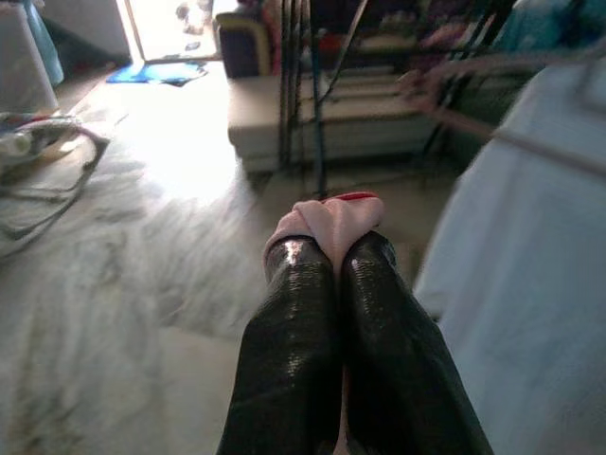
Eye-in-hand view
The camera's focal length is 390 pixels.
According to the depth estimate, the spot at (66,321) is 88 cm from the camera.
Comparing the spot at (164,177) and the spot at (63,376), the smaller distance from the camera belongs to the spot at (63,376).
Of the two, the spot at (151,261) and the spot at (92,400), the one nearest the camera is the spot at (92,400).
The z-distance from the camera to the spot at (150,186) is 131 cm.
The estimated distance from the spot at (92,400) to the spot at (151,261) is 37 cm.
